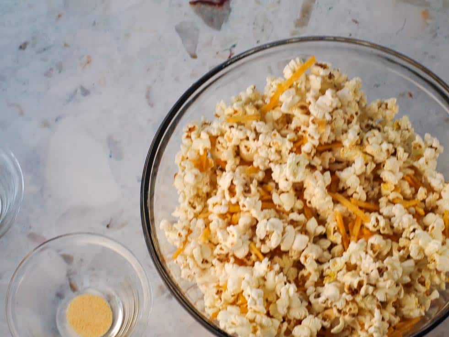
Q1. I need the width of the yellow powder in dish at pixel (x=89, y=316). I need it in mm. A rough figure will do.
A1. Roughly 30 mm.

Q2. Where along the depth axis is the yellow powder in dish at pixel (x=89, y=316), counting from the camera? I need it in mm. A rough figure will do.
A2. Roughly 541 mm.

